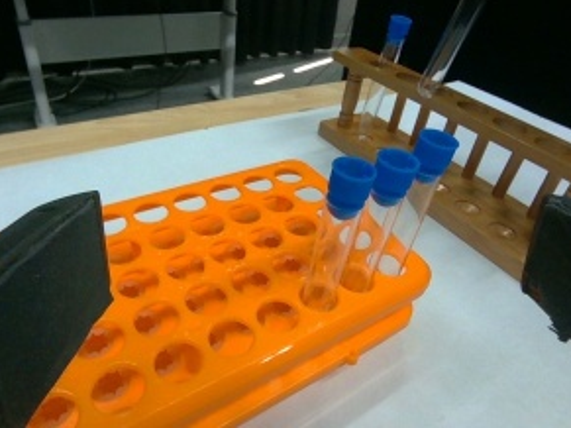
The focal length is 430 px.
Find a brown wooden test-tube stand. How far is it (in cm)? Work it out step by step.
Location: (475, 209)
Opposite edges: (439, 220), (490, 108)
Size in the image = √((490 - 439)² + (220 - 108)²) = 123 px
Actual size ≈ 8.9 cm
Distance from the camera = focal length × actual size / size in the image = 430 × 8.9 / 123 = 31.1 cm
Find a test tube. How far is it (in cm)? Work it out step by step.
Location: (354, 171)
Opposite edges: (317, 227), (353, 238)
Size in the image = √((353 - 317)² + (238 - 227)²) = 38 px
Actual size ≈ 1.4 cm
Distance from the camera = focal length × actual size / size in the image = 430 × 1.4 / 38 = 15.8 cm
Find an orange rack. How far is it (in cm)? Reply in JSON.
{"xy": [207, 344], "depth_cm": 16.6}
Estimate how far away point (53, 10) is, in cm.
175.1
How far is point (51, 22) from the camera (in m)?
1.444
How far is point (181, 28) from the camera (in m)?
1.701
